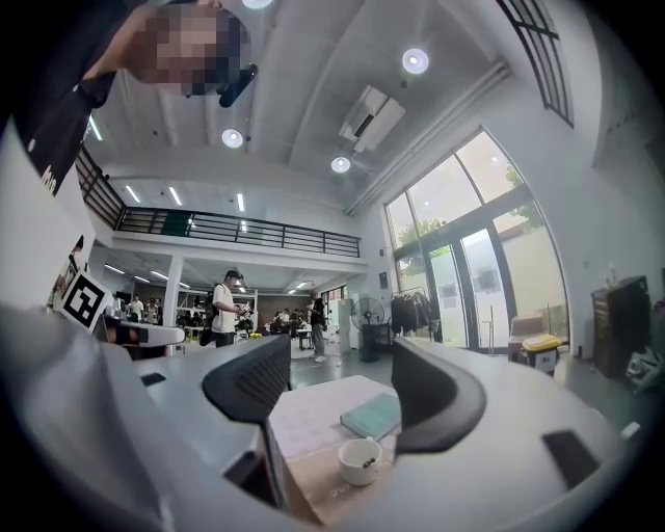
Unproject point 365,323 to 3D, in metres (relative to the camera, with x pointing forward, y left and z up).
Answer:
(4.075, -0.759, -1.698)

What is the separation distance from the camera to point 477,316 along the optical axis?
225.1 cm

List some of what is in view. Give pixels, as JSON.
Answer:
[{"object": "cup", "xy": [360, 459]}]

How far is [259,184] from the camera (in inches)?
175.29

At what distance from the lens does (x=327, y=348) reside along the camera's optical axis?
4.835 m

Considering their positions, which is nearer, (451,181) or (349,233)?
(451,181)

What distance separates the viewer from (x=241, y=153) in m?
4.255

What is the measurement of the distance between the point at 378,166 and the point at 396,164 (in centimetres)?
99.2

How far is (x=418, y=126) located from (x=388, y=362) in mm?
5802

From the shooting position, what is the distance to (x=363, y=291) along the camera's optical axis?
5045mm

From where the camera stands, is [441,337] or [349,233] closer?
[441,337]

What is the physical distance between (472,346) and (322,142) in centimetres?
632.8

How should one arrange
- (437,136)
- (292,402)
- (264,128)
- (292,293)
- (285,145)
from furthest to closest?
(292,293) > (285,145) > (264,128) > (437,136) > (292,402)

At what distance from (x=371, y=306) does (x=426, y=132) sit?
4.341m

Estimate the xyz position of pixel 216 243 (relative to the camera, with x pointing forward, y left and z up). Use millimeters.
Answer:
(3182, 2892, 433)

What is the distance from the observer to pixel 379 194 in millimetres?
4688

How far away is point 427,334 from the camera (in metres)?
3.210

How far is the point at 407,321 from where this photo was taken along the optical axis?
3207 mm
